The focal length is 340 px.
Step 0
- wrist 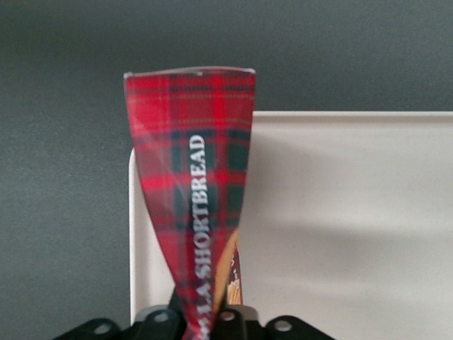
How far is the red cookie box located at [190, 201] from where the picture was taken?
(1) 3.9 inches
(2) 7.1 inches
(1) 3.9 inches
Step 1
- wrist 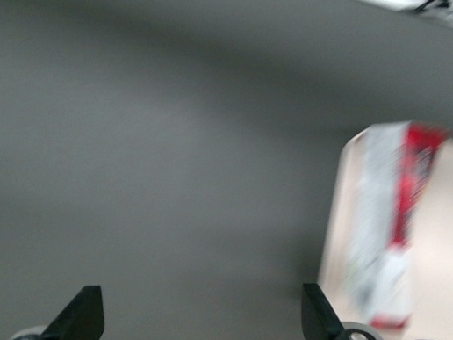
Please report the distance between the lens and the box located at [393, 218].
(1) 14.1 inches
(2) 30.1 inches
(1) 14.1 inches
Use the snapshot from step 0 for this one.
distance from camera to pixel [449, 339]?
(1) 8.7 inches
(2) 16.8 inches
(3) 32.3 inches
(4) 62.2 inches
(1) 8.7 inches
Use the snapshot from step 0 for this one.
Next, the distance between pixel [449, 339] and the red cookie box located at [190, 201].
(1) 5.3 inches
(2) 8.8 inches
(2) 8.8 inches
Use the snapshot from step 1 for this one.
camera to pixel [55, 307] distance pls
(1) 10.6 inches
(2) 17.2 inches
(2) 17.2 inches
